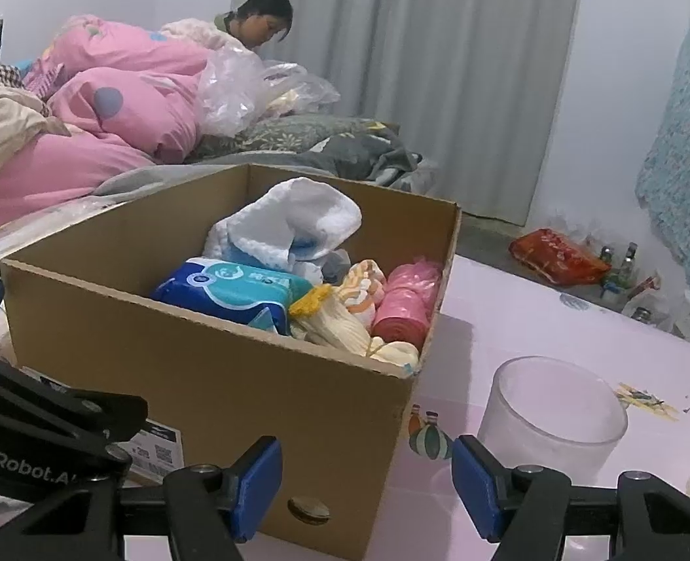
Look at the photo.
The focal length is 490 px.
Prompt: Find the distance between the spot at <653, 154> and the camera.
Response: 2.109 meters.

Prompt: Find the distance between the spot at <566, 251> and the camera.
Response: 2.065 meters.

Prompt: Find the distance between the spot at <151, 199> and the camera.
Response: 0.335 meters.

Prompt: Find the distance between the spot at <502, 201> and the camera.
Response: 2.737 meters.

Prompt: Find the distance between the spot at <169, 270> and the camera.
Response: 0.375 meters.

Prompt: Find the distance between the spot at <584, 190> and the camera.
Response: 2.432 meters.

